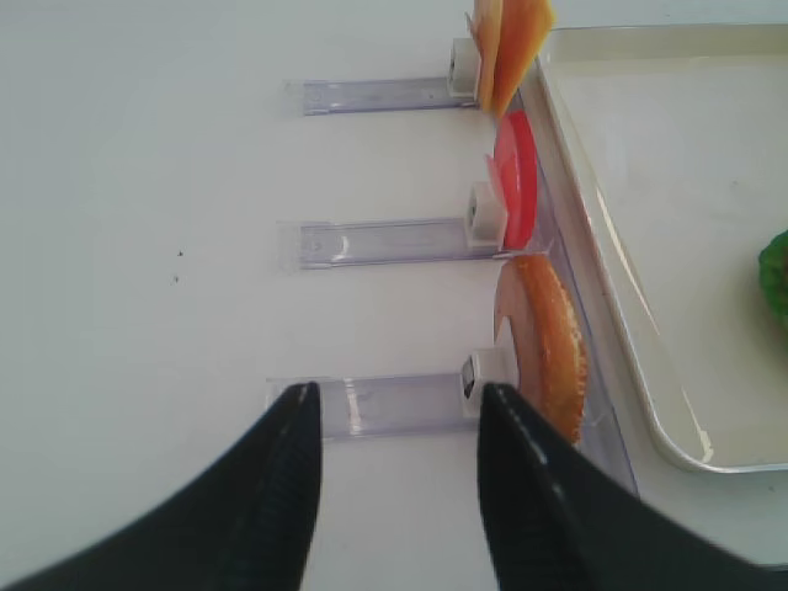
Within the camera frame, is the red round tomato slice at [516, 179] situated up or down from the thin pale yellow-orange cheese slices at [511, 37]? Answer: down
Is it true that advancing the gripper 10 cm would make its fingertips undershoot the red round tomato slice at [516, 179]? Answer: yes
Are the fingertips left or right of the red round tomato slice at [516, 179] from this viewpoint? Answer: left
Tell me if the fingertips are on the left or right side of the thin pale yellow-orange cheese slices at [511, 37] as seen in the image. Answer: left
